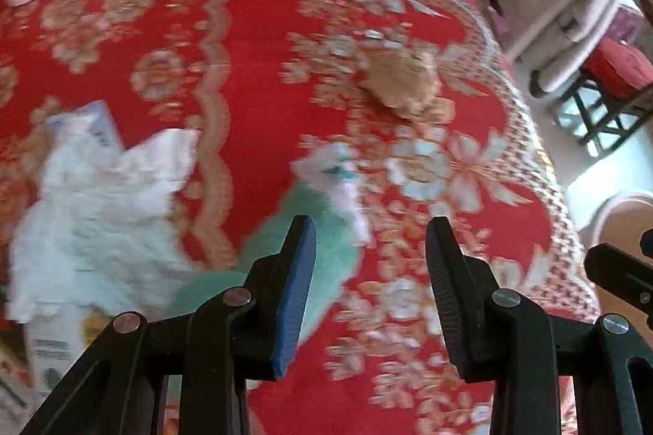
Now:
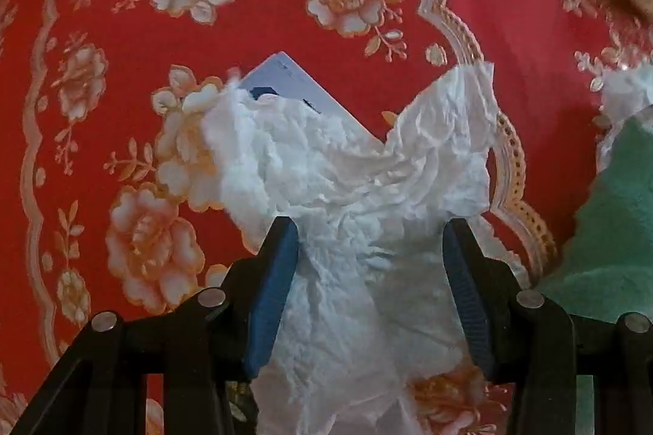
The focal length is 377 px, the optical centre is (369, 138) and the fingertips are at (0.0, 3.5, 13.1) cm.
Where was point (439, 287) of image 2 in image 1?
[124, 252]
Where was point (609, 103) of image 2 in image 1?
[298, 169]
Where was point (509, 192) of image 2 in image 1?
[210, 220]
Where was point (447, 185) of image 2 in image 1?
[147, 192]
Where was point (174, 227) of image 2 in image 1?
[19, 192]
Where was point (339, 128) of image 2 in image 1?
[109, 152]
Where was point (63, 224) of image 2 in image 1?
out of view
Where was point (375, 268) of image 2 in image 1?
[89, 228]
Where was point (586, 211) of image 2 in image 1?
[247, 239]
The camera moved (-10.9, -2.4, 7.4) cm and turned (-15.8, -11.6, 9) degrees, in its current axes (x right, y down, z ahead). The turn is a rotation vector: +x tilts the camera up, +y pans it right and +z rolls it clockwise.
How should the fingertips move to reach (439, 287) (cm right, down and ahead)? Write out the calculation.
Same point in image 1: (124, 252)
Lens distortion: too large to triangulate
Estimated depth: about 12.1 cm
Right of the camera: about 2.4 cm
Down from the camera: about 5.1 cm
Offset = (right, down, depth) - fingertips = (2.4, 5.1, 12.1) - (0.0, 3.5, 13.1) = (2.4, 1.6, -1.0) cm
Between the fingers? maybe
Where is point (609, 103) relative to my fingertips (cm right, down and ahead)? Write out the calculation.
Same point in image 1: (298, 169)
Lens distortion: too large to triangulate
Estimated depth: about 14.7 cm
Right of the camera: about 11.0 cm
Down from the camera: about -1.6 cm
Offset = (right, down, depth) - fingertips = (11.0, -1.6, 14.7) - (0.0, 3.5, 13.1) = (11.0, -5.1, 1.6) cm
Between the fingers? no
